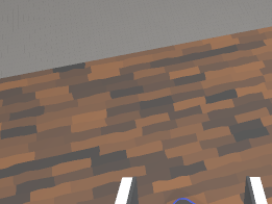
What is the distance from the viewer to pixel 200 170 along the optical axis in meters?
0.363

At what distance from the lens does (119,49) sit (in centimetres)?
148.4

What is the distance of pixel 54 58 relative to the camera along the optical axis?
1496 mm

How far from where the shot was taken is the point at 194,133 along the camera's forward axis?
389 mm

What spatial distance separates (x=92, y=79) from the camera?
45.3 centimetres

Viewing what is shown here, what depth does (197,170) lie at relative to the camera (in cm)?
36.3

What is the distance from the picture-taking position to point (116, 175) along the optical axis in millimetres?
374

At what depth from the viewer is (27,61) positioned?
1.507 m

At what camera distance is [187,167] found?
36.7cm
